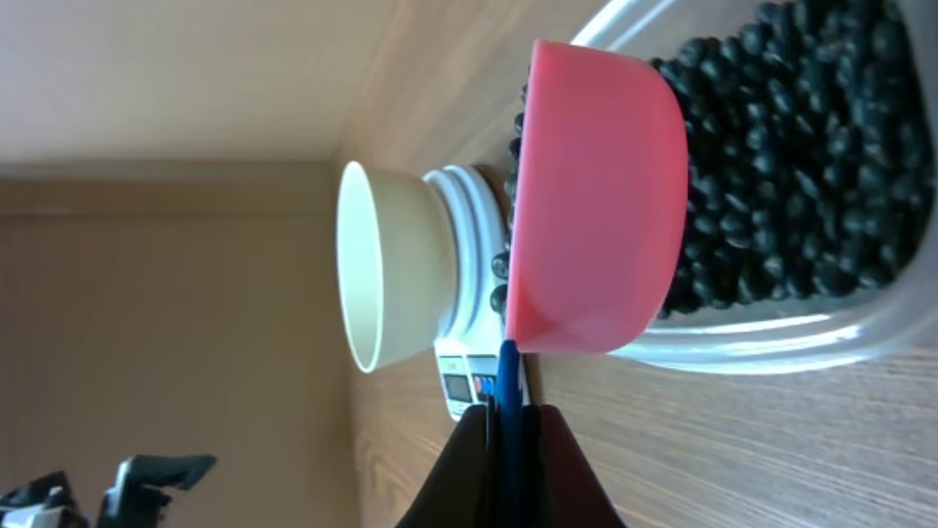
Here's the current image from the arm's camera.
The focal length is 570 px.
if the hand moves 3 inches straight ahead, does it still fall short of the pink scoop near (600,211) Answer: No.
Is the gripper more to the left than the pink scoop near (600,211) is? Answer: Yes.
left or right of the gripper, the scale near (473,329)? Answer: Left.
As the gripper's camera sees it, which way, up or down, to aim at the pink scoop near (600,211)? Answer: Up.
